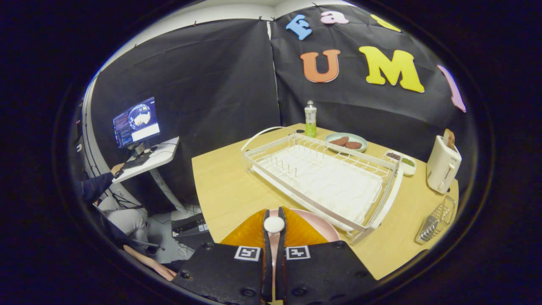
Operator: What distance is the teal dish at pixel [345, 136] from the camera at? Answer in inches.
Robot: 26.4 inches
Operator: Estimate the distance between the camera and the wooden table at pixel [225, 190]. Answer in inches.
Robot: 14.2 inches
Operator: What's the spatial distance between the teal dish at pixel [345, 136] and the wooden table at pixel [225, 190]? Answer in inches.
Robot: 25.9 inches
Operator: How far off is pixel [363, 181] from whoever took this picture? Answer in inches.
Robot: 13.6 inches
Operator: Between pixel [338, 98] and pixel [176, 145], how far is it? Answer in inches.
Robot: 45.9 inches
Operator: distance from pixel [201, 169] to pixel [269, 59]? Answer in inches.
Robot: 44.3 inches
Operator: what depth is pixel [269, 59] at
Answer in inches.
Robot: 35.3 inches
